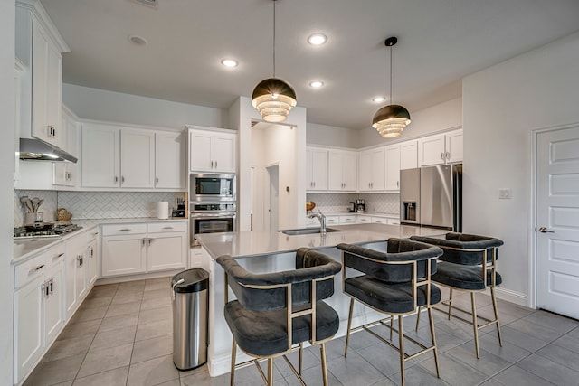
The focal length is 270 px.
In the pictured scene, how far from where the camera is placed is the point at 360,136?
6.64 meters

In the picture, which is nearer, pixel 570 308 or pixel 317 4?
pixel 317 4

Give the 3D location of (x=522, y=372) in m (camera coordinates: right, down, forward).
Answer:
(1.71, 1.32, 1.96)

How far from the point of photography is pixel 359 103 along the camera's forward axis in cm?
477

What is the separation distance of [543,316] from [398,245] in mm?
2150

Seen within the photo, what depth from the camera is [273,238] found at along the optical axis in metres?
2.43

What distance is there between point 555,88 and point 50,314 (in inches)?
209

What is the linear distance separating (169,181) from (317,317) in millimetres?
3692

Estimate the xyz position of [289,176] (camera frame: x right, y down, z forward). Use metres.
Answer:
(-0.01, -0.32, 5.20)

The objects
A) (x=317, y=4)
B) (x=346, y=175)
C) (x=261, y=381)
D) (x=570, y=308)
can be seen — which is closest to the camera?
(x=261, y=381)

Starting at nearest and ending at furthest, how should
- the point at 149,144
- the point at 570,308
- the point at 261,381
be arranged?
the point at 261,381
the point at 570,308
the point at 149,144

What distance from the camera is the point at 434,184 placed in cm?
396

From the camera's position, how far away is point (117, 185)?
405cm

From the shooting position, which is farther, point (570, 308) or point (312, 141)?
point (312, 141)

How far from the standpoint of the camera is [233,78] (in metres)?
3.75

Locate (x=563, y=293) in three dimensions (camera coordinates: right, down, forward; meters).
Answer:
(2.93, 1.08, 2.87)

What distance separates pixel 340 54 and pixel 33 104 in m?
3.01

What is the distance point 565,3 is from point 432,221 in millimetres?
2670

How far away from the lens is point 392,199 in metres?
5.70

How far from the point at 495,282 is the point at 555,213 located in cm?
147

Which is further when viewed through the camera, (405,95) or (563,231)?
(405,95)

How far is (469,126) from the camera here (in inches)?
144

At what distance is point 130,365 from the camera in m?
2.07
